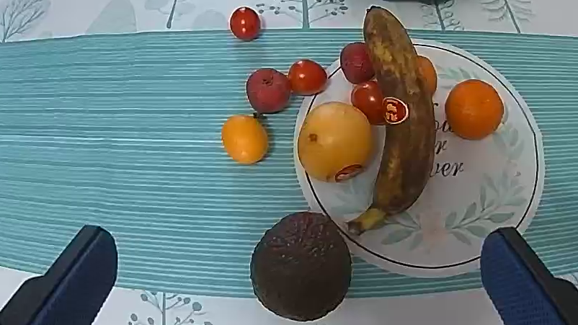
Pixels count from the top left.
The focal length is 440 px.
**Question:** Is the small kumquat near (245, 137) wider than a width of 1.4 centimetres?
**Answer:** yes

**Question:** So in this shot, is the dark avocado near (300, 264) right or left of the orange mandarin near (473, 109)?
**Answer:** left

**Question:** Toward the orange mandarin near (473, 109) in the image: is the sticker near (349, 173) moved up or down?
**Answer:** up

**Question:** in this photo, which way does the brown-spotted banana near (397, 114) have to slide to end up at the small kumquat near (245, 137): right or left?
**Answer:** left

**Question:** is the sticker near (349, 173) down or up from the dark avocado near (300, 264) in the photo? one word answer
**Answer:** up

**Question:** I'm curious, is the dark avocado near (300, 264) wider than 10 centimetres?
**Answer:** no

